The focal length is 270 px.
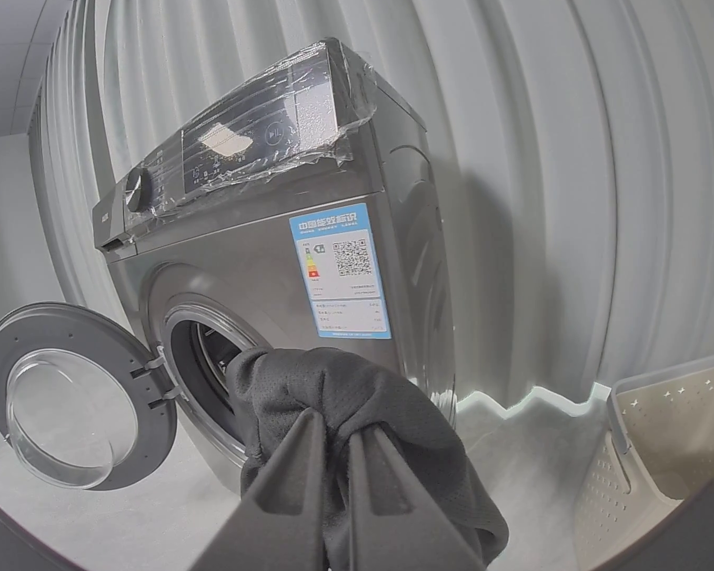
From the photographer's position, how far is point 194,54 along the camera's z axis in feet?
2.258

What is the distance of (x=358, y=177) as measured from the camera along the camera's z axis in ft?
0.598

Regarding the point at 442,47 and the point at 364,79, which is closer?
the point at 364,79

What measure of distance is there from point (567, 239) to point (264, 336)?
73.5 centimetres

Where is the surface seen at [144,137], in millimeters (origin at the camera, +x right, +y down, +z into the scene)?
(-926, -644, 884)

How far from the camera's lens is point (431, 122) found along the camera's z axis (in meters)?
0.590

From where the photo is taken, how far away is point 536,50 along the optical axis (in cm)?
45.3

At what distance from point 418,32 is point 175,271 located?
0.774 meters

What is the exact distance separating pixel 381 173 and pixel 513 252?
539 mm

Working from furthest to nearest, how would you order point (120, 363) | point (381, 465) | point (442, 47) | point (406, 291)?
1. point (442, 47)
2. point (120, 363)
3. point (406, 291)
4. point (381, 465)

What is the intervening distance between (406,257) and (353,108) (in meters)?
0.124

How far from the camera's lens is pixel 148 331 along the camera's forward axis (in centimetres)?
45.2

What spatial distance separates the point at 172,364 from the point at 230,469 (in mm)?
302

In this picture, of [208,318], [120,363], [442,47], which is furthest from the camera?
[442,47]

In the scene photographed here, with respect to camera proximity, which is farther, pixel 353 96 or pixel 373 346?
pixel 373 346

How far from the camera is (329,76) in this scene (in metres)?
0.158

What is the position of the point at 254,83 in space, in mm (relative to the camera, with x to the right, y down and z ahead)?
(-84, -170, 183)

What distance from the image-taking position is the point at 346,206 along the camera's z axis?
0.633ft

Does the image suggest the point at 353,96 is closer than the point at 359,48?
Yes

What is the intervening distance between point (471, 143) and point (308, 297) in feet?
1.966

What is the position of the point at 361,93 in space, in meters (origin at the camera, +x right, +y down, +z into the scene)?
(0.006, -0.139, 0.171)

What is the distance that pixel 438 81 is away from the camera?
57.3 cm

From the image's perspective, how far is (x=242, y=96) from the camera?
0.190 m
